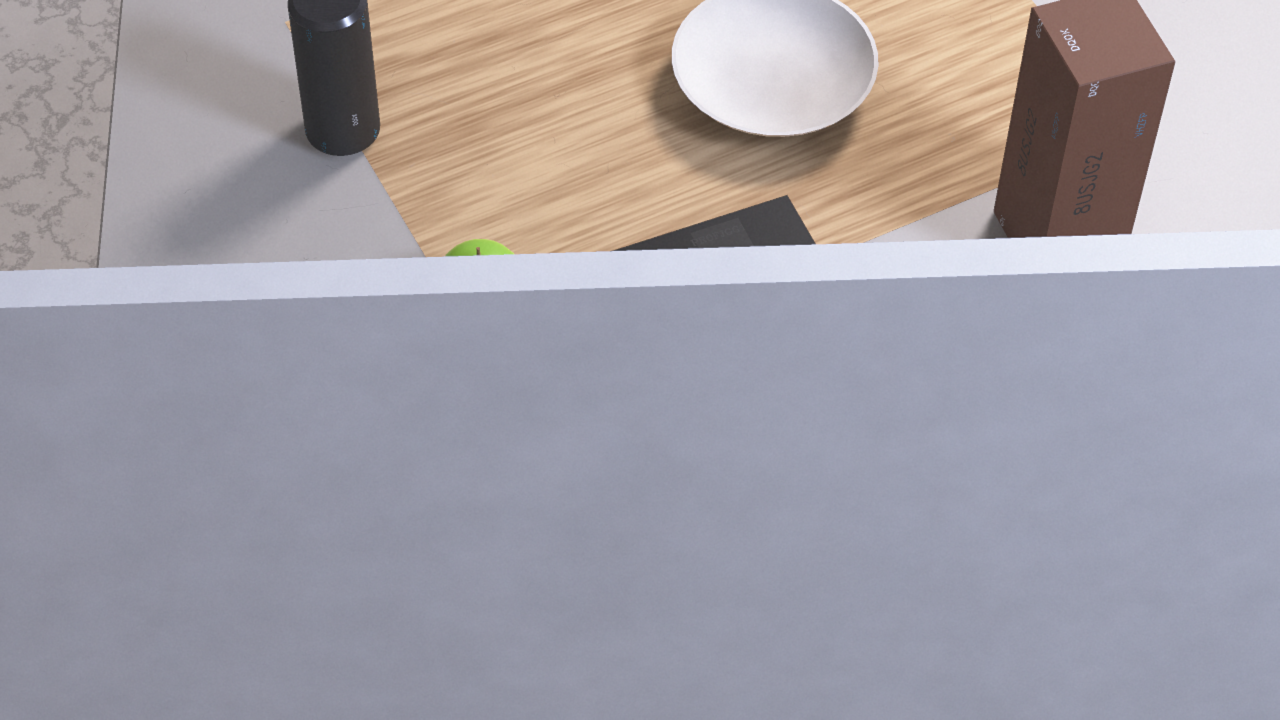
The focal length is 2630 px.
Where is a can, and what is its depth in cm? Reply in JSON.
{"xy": [335, 74], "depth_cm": 177.3}
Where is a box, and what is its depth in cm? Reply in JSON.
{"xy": [1082, 120], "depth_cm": 164.8}
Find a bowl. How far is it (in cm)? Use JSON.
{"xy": [775, 63], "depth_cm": 189.6}
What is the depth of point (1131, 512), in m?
1.298
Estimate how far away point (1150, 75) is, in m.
1.635
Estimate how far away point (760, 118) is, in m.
1.865
